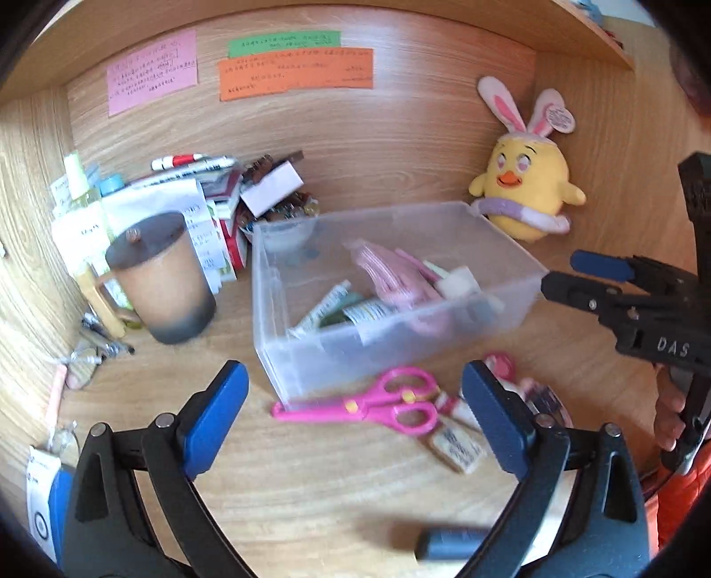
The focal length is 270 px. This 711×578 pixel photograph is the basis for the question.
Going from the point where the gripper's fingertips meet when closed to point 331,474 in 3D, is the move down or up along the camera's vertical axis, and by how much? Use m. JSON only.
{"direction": "down", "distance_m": 0.096}

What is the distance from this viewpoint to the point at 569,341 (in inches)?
9.44

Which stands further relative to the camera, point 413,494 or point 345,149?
point 345,149

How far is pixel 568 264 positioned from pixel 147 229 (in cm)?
57.0

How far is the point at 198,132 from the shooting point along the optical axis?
0.28m

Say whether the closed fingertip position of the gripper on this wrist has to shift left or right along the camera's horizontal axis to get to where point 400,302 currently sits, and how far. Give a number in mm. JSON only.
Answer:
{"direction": "right", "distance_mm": 35}

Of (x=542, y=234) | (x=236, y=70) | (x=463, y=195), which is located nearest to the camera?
(x=236, y=70)

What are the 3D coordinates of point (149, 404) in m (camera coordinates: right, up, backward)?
(-0.194, -0.109, -0.186)

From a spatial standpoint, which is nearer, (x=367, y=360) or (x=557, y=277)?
(x=557, y=277)

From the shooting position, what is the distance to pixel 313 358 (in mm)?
177

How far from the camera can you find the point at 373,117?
340 mm

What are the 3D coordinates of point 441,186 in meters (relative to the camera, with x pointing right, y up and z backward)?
(0.151, 0.179, -0.442)

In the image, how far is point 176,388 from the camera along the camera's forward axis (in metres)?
0.20

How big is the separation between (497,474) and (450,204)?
0.977ft

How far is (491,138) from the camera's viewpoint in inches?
15.52

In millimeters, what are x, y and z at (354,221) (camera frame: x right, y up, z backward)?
(-1, 74, -298)

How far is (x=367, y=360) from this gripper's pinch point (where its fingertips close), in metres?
0.08

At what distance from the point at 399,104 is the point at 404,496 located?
455mm

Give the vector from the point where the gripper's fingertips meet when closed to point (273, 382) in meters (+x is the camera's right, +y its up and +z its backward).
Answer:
(-0.058, -0.031, -0.048)

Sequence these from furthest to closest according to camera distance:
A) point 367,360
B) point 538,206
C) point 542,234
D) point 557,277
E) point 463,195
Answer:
point 463,195 → point 542,234 → point 538,206 → point 367,360 → point 557,277

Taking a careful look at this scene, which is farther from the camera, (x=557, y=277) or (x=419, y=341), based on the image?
(x=419, y=341)

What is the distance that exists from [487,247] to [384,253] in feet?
0.43

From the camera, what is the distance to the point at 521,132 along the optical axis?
1.074ft

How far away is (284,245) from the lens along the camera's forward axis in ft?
0.97

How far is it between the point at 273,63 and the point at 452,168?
0.33 meters

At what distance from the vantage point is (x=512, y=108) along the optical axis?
320 mm

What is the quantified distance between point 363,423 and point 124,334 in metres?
0.30
